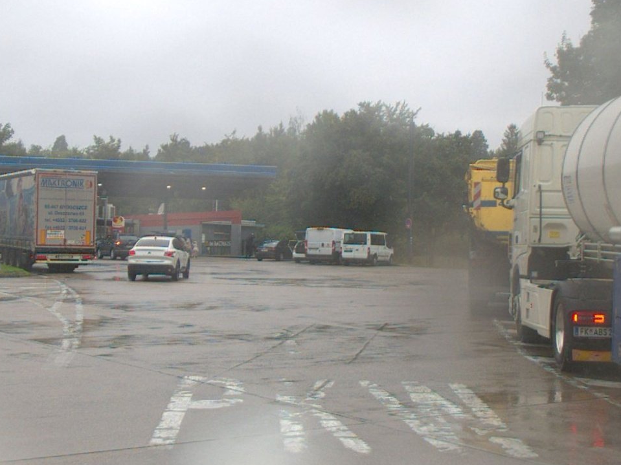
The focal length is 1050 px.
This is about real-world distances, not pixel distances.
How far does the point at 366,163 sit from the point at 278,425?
6270cm

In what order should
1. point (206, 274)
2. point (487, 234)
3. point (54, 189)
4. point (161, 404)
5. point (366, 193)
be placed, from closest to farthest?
point (161, 404) < point (487, 234) < point (206, 274) < point (54, 189) < point (366, 193)

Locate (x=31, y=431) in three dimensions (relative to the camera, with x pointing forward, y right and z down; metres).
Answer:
(7.69, -2.08, 1.42)

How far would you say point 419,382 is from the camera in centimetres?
1111

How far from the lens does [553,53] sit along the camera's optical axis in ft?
172

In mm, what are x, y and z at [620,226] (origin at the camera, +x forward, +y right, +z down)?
(11650, 3368, -69)

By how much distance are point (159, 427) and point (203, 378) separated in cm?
301

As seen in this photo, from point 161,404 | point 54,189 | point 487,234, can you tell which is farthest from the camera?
point 54,189

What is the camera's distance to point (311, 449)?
7537 mm

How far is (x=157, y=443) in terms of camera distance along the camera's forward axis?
24.7ft

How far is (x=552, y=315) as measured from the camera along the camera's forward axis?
1279 centimetres

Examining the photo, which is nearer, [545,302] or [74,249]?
[545,302]

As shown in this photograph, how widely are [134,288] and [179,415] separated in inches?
1344

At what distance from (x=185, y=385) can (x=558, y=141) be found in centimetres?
788

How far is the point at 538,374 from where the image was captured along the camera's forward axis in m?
12.5

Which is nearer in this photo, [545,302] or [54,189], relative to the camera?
[545,302]

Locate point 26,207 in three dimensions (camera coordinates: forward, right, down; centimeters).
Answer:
(4101, -1132, -95)

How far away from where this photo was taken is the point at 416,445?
7.71m

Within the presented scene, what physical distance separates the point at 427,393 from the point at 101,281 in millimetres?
33135

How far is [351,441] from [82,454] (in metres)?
2.06

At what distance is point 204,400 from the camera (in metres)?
9.58

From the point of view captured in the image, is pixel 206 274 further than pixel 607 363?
Yes

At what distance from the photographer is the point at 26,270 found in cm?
3779
